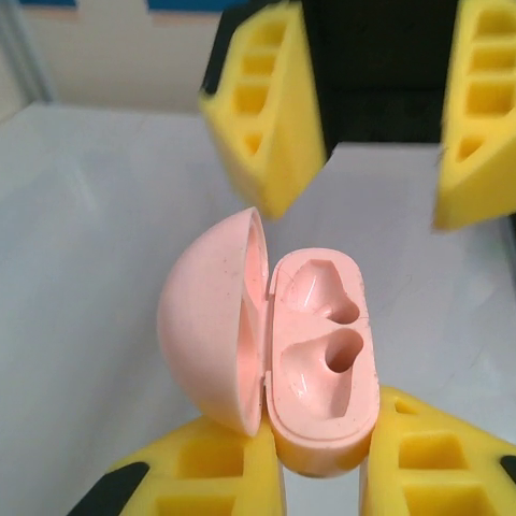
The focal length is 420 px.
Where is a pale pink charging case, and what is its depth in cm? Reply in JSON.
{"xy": [237, 338], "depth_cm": 6.5}
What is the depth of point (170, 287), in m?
0.073
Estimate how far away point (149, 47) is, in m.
0.649
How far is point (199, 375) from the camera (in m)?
0.064
